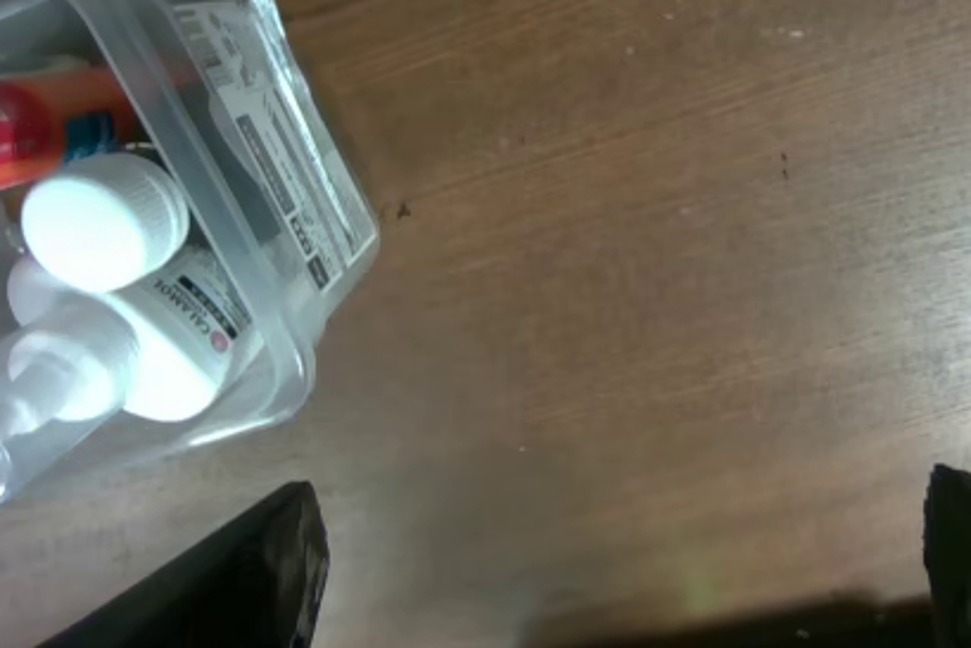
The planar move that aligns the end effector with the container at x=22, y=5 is 14.4 cm to the left and 4.5 cm up.
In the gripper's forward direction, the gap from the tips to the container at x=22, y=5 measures 12.6 cm.
